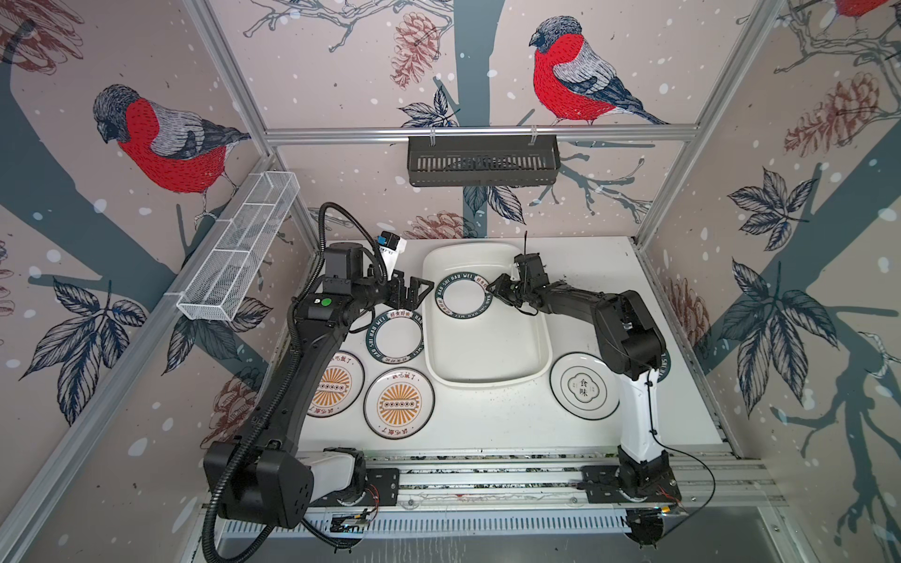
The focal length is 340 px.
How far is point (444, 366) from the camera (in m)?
0.926
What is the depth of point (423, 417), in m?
0.836
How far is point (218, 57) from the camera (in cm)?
78.1
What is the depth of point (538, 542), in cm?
69.2
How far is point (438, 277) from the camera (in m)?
1.106
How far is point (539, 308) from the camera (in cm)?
81.9
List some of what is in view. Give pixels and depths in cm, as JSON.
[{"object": "white wire mesh basket", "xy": [218, 287], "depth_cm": 71.8}]
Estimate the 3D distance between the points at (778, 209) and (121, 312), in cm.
124.8
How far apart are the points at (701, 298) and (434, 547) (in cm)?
90.9
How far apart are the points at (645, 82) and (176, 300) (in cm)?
115.7
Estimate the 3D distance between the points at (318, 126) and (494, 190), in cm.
55.1
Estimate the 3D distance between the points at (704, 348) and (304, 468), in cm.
102.3
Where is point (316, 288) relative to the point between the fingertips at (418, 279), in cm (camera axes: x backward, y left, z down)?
18.1, 15.4, 1.1
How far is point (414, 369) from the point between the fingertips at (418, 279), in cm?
28.8
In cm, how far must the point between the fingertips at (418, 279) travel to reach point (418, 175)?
32.3
